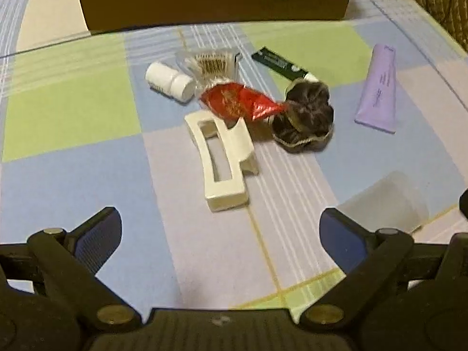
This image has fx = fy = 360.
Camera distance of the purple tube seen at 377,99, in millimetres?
342 mm

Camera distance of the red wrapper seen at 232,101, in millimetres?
288 mm

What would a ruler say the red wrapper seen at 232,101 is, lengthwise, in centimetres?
7.0 cm

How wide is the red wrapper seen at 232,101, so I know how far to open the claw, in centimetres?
2.7 cm

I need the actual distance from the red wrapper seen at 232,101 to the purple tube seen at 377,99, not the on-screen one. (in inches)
6.4 in

